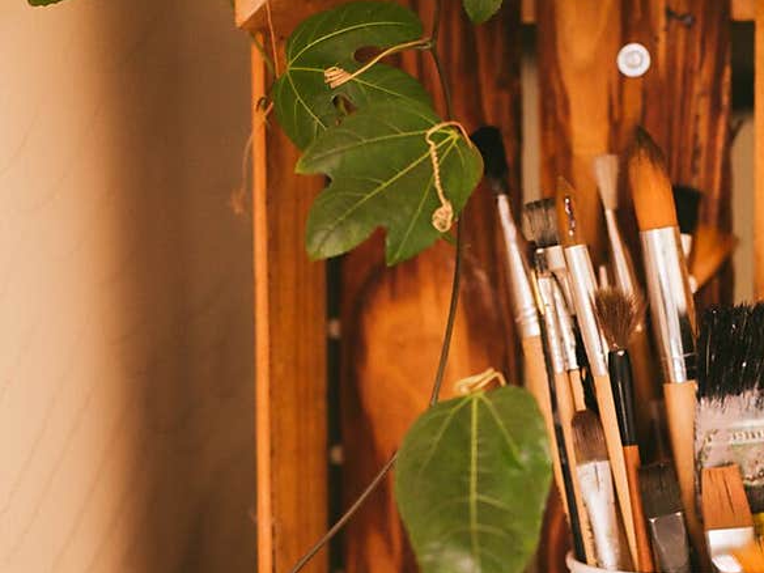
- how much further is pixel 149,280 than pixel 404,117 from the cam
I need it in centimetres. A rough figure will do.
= 15
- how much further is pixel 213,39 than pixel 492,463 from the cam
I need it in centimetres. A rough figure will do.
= 28
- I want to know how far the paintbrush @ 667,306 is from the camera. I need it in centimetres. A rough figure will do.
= 104
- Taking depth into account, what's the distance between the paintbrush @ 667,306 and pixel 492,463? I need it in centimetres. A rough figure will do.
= 21
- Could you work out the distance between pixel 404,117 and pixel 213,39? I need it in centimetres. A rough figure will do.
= 24
